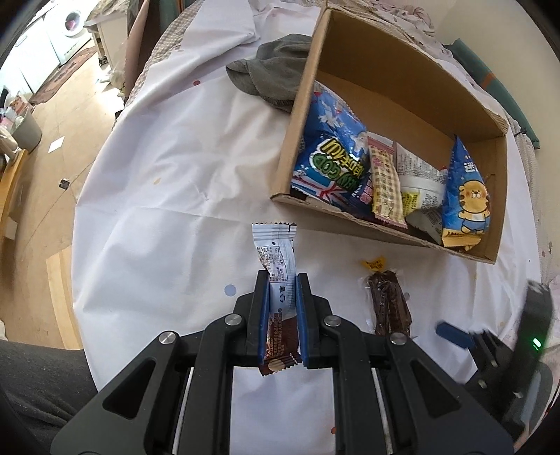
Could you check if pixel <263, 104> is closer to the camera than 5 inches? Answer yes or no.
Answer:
No.
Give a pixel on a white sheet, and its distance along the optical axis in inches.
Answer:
<168, 174>, 8 inches
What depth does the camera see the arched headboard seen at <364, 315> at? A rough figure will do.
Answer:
I can't see the arched headboard here.
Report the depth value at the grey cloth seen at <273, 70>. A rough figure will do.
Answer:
9 inches.
